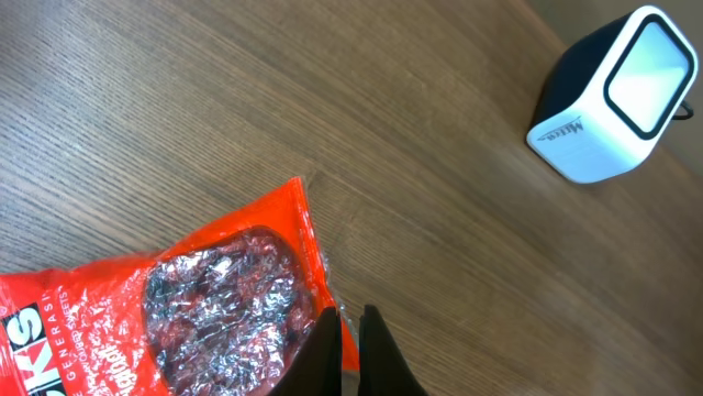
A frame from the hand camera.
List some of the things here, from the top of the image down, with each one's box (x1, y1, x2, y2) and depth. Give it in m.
white and black speaker: [527, 6, 698, 183], 0.279 m
red snack bag: [0, 178, 336, 396], 0.163 m

